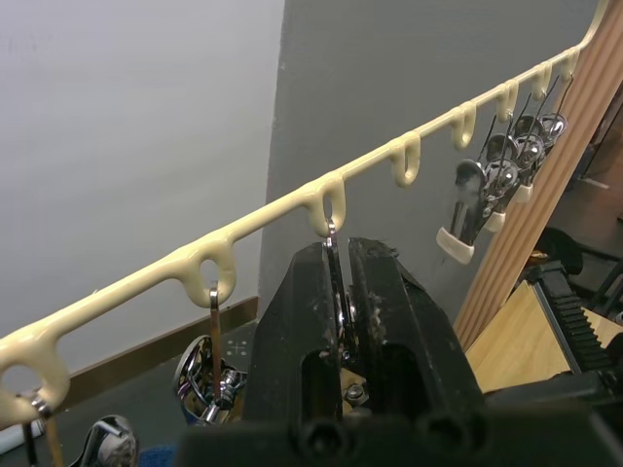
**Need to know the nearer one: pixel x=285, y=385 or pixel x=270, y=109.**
Pixel x=285, y=385 is closer.

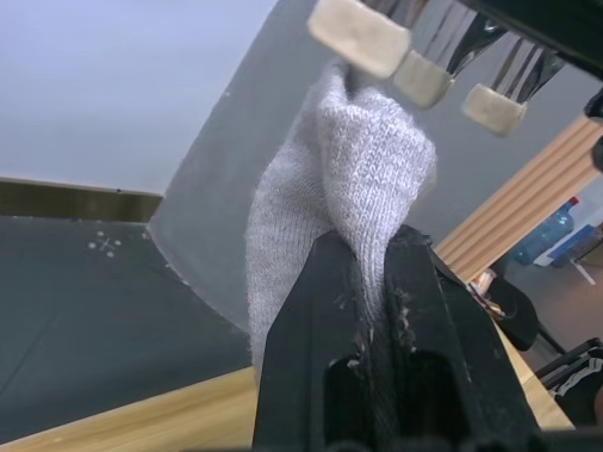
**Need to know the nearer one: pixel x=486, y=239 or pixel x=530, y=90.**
Pixel x=530, y=90 is closer.

